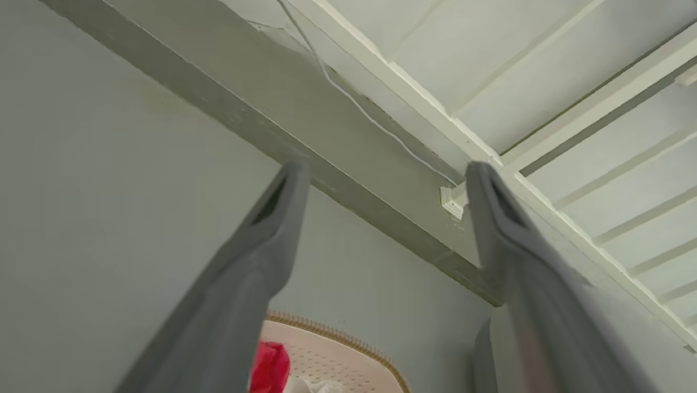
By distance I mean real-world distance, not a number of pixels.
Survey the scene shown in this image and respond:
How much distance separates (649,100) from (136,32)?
46.62 inches

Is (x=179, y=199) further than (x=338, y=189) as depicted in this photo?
No

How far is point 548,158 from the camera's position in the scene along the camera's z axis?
1.132m

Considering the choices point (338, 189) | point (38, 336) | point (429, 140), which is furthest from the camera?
point (429, 140)

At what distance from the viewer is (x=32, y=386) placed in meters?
0.422

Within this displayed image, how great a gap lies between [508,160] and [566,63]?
1.090 feet

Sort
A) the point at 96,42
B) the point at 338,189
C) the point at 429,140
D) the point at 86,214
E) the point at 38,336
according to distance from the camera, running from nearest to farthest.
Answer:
the point at 38,336, the point at 86,214, the point at 96,42, the point at 338,189, the point at 429,140

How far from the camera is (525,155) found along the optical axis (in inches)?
35.33

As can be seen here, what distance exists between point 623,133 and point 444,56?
0.547 meters

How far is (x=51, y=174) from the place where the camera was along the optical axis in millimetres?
529

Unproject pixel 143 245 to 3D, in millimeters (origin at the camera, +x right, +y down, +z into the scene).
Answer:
(-277, 65, 561)

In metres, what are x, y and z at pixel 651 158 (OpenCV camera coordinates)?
(0.701, -0.086, 0.865)

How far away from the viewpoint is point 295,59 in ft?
3.045

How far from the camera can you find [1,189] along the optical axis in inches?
19.02

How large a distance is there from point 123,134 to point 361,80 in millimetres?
615

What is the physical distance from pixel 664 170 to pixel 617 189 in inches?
4.76

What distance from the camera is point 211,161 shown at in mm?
709

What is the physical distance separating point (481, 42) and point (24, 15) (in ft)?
3.078

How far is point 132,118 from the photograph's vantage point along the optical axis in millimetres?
650

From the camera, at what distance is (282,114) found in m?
0.783

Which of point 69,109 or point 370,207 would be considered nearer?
point 69,109

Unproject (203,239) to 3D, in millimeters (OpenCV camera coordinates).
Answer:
(-218, 64, 625)

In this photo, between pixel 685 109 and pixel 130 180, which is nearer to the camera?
pixel 130 180
